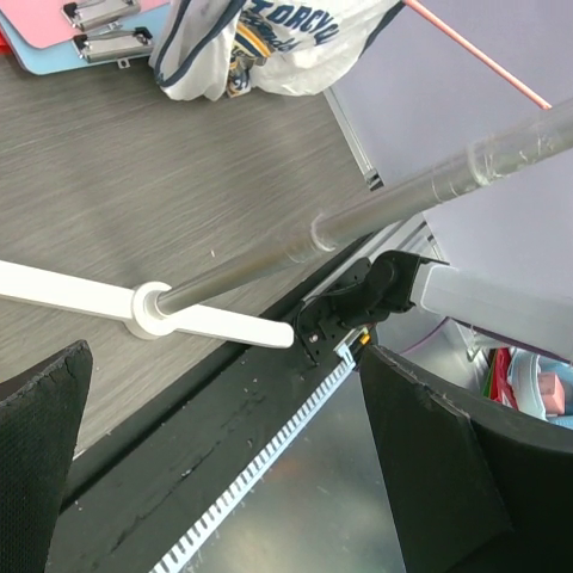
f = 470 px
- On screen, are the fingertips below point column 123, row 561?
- no
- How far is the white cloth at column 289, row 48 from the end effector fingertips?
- 442 mm
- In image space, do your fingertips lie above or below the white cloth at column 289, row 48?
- below
